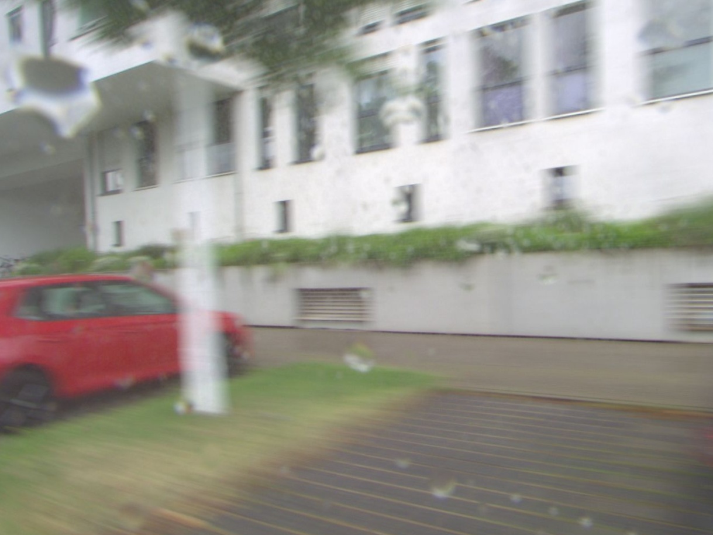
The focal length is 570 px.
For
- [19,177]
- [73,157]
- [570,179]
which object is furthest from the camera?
[19,177]

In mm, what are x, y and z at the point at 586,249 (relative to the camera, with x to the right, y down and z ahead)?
(3703, -290, 8956)

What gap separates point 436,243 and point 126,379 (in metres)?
5.92

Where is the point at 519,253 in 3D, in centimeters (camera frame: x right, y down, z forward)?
(278, -24, 961)

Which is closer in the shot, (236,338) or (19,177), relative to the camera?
(236,338)

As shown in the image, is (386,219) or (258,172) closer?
(386,219)

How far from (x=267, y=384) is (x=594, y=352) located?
4.67 meters

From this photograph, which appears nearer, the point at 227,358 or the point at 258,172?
the point at 227,358

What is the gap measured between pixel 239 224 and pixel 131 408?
12.5 meters

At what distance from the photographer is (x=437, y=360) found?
8099 mm

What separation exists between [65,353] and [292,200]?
36.4 ft

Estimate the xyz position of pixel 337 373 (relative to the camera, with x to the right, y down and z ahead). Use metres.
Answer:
(-0.22, 1.24, 6.99)

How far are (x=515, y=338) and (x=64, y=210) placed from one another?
29334mm

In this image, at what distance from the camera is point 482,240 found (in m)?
9.98

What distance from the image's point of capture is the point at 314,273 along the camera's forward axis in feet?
40.6

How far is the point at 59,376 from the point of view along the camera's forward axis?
614 centimetres

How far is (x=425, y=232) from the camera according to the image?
11682 mm

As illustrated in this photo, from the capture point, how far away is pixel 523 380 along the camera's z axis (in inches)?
252

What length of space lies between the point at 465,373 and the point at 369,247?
4.97 metres

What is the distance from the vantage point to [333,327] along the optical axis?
484 inches

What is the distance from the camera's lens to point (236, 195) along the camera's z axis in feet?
60.1

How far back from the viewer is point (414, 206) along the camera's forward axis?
14.6 meters

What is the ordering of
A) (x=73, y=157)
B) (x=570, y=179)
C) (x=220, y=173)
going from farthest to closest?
1. (x=73, y=157)
2. (x=220, y=173)
3. (x=570, y=179)
